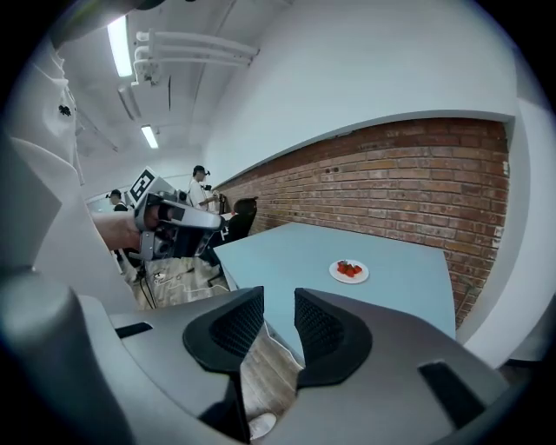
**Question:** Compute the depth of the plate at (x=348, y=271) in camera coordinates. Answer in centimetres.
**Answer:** 43.5 cm

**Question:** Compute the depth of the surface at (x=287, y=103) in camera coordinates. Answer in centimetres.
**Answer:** 83.7 cm

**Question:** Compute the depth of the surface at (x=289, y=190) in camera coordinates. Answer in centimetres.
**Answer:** 125.2 cm

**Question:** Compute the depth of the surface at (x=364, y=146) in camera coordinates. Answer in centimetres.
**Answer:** 64.6 cm

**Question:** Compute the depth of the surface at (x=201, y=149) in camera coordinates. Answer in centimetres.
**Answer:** 359.1 cm

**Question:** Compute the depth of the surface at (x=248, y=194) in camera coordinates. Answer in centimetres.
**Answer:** 199.3 cm

